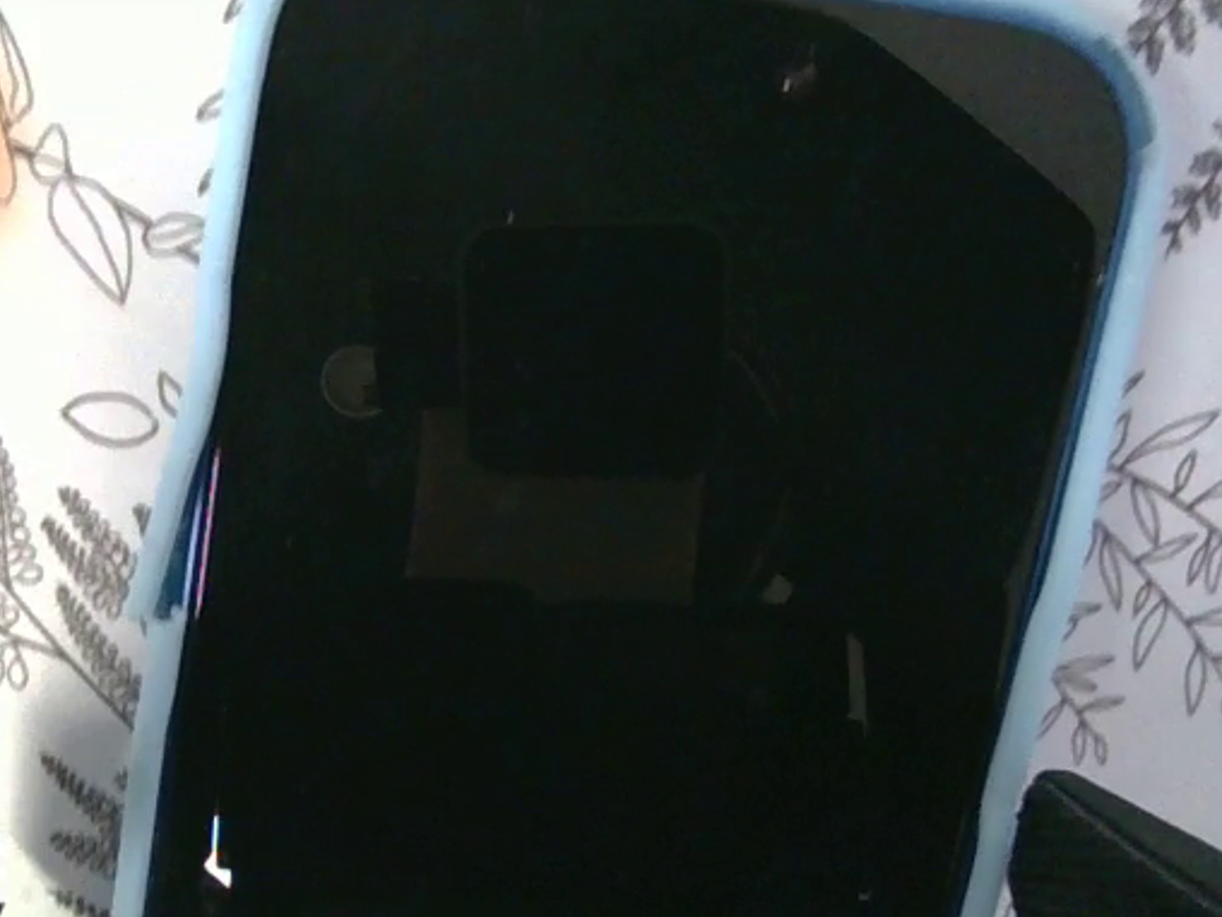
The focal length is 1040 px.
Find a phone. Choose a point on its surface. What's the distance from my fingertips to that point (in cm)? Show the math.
Where the fingertips would meet: pixel (508, 844), depth ≈ 9.5 cm
Phone: pixel (619, 612), depth ≈ 9.6 cm
Ahead = object depth - fingertip depth = 9.6 - 9.5 = 0.1 cm
Right of the fingertips ≈ 1.0 cm
Down from the fingertips ≈ -2.1 cm
Distance = √(ahead² + right² + down²) = √(0.1² + 1.0² + (-2.1)²) = 2.3 cm
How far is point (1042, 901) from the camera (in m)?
0.090
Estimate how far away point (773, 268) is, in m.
0.094
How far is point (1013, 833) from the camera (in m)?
0.101
